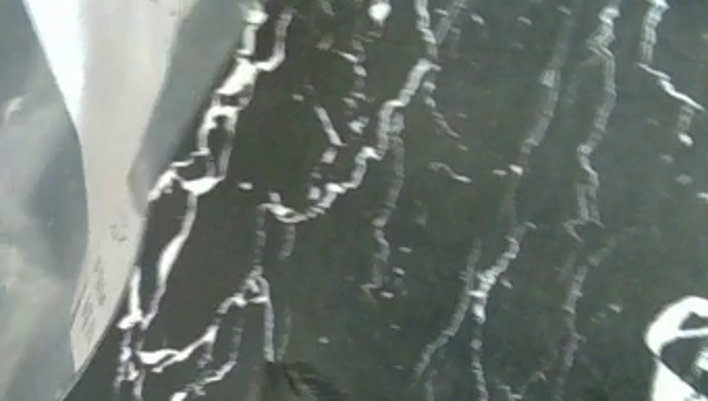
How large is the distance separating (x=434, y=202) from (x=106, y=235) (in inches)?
5.76

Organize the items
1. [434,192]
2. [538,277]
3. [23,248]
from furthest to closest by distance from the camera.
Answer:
[23,248] → [434,192] → [538,277]

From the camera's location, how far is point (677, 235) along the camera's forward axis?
10.96 inches

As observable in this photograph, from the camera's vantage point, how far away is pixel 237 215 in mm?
356

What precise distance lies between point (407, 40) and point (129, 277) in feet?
0.495

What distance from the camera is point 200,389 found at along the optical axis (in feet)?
1.151

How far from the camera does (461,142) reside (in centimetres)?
31.5

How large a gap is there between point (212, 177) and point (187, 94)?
0.040m

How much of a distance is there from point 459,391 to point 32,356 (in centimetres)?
21.0

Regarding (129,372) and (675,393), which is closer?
(675,393)

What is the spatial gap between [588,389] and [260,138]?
0.151m

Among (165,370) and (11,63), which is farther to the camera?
(11,63)

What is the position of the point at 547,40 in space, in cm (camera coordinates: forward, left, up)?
(30.6, -5.8, 4.9)

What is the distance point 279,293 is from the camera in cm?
34.0

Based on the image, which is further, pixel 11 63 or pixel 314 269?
pixel 11 63

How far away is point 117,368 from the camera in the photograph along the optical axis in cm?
37.4

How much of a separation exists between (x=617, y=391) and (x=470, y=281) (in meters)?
0.055

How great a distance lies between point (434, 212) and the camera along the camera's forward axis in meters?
0.315

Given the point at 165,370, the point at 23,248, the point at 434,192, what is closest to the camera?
the point at 434,192

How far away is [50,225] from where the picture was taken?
0.408 metres

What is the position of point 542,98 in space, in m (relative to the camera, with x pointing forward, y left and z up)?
(0.304, -0.056, 0.031)

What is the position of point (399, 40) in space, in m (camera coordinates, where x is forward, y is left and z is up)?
(0.332, -0.014, 0.055)

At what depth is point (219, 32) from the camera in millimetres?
374
